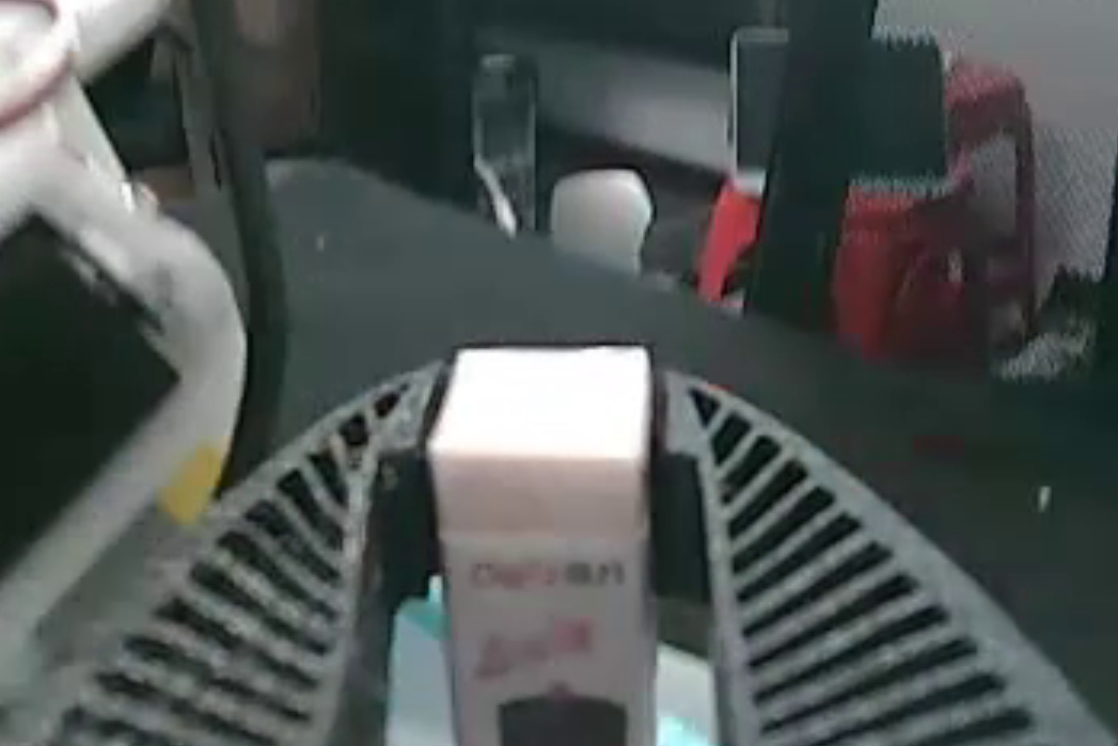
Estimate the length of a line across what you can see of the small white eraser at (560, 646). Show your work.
Real size ≈ 1.7 cm
Opposite edges: (446, 646), (655, 646)
Apparent size = 655 − 446 = 209 px
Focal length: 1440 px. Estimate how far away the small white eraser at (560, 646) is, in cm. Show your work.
Depth = focal length × real size ÷ apparent size = 1440 × 1.7 ÷ 209 = 11.7 cm
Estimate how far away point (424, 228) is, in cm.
62.2
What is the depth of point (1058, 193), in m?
0.576
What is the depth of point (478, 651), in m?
0.120
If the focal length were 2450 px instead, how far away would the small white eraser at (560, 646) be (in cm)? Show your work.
Depth = focal length × real size ÷ apparent size = 2450 × 1.7 ÷ 209 = 19.9 cm
